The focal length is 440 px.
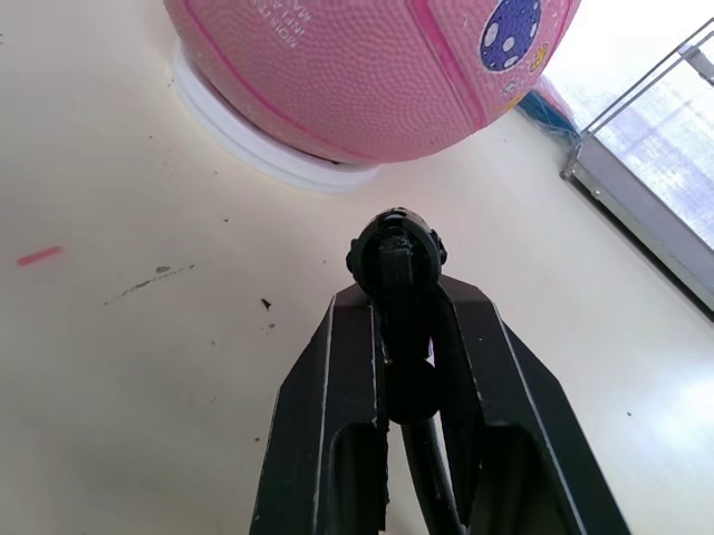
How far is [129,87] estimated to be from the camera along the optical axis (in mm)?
182

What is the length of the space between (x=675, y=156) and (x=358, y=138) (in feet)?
1.98

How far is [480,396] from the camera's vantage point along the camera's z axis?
0.06 m

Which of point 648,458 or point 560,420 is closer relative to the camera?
point 560,420

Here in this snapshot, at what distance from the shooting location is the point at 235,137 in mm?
192

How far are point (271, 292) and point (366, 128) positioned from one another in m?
0.07

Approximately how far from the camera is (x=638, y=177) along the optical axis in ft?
2.00

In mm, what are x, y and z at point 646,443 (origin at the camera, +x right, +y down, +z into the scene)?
(168, 105, 245)

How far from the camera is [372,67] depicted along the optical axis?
0.14 meters

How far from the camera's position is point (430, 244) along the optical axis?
3.34 inches

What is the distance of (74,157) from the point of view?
0.471 feet

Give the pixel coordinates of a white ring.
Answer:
(259, 140)

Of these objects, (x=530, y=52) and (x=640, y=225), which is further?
(x=640, y=225)

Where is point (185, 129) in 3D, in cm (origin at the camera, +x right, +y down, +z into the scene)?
(-7.5, -5.8, 18.7)

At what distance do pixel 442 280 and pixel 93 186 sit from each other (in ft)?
0.40

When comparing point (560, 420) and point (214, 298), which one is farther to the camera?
point (214, 298)

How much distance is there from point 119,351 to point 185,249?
0.142 feet

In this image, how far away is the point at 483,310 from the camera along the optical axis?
7.7 centimetres
